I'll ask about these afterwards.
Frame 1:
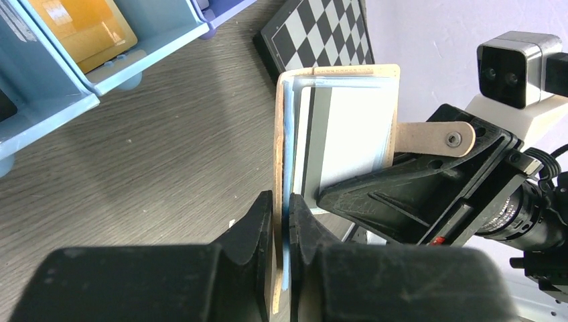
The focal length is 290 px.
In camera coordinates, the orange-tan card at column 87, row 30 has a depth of 0.155m.
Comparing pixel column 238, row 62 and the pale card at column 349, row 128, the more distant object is pixel column 238, row 62.
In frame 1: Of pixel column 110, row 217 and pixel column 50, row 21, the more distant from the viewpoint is pixel column 110, row 217.
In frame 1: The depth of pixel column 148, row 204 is 0.217m.
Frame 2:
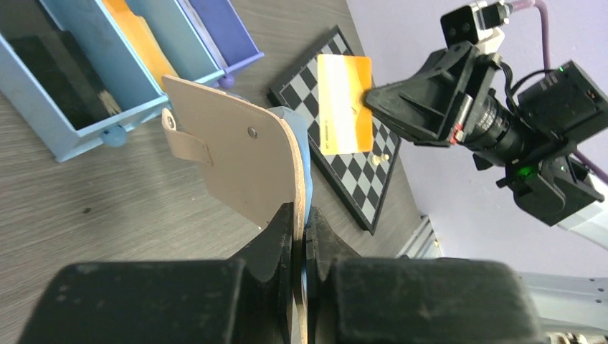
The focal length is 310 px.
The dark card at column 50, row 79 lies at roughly 0.240m from the camera.
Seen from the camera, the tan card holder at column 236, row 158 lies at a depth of 0.176m.
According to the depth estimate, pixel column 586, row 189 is 0.323m from the camera.
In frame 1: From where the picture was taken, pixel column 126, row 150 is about 0.202m away.
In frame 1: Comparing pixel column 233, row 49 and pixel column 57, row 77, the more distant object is pixel column 233, row 49.
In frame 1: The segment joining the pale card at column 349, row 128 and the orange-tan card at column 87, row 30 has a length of 0.158m.
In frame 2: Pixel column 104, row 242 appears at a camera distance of 0.263m.
